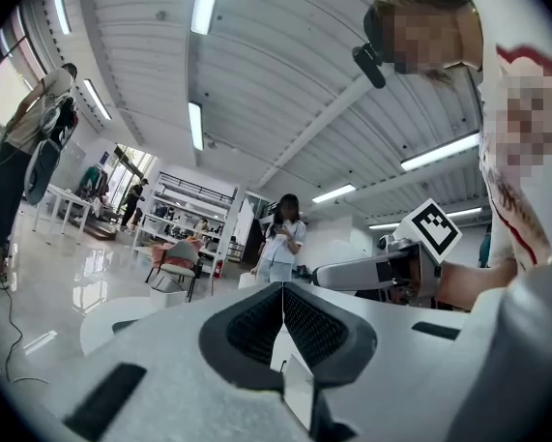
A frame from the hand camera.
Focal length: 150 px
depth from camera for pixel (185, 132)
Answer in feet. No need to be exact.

around 9 feet

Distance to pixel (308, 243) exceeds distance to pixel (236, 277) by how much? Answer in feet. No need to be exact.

around 6 feet

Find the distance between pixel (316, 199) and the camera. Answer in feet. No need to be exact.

around 12 feet

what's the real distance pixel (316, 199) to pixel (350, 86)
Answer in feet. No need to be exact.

around 9 feet

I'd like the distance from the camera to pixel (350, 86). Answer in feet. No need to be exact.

around 4 feet

